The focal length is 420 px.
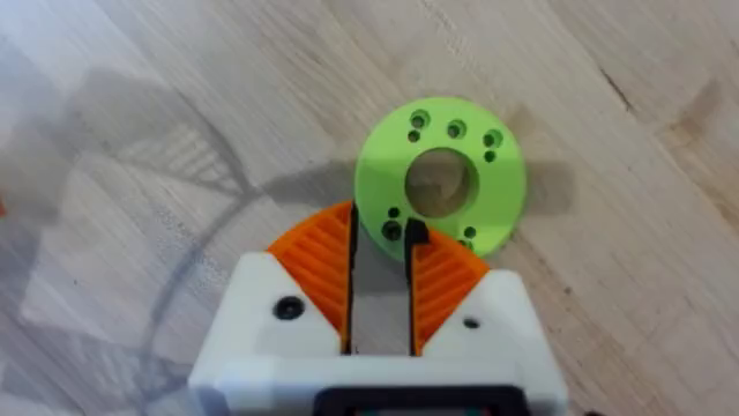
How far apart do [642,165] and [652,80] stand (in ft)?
0.156

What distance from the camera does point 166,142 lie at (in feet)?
0.737

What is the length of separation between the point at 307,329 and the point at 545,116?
6.90 inches

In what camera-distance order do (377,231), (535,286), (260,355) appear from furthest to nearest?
(535,286)
(377,231)
(260,355)

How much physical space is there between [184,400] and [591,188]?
0.831ft

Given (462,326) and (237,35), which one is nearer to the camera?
(462,326)

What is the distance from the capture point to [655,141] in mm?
235

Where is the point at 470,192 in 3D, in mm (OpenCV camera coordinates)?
(51, -5, 224)

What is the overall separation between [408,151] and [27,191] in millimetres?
202

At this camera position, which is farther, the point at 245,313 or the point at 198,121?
the point at 198,121

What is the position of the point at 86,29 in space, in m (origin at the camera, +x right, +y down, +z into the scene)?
(-0.151, -0.090, 0.220)

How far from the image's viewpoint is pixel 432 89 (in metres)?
0.229

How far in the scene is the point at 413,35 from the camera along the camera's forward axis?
227 millimetres

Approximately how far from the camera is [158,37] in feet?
0.728

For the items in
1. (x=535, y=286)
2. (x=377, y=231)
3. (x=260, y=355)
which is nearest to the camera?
(x=260, y=355)

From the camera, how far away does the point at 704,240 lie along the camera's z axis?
239mm

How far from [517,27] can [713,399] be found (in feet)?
0.787

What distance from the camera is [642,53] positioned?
9.14 inches

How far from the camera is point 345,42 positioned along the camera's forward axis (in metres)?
0.226

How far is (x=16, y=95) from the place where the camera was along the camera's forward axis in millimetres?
221

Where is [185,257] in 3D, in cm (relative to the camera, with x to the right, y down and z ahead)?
(-10.2, 3.0, 22.8)

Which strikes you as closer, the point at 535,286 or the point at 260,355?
the point at 260,355

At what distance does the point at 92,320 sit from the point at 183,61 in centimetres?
14.7
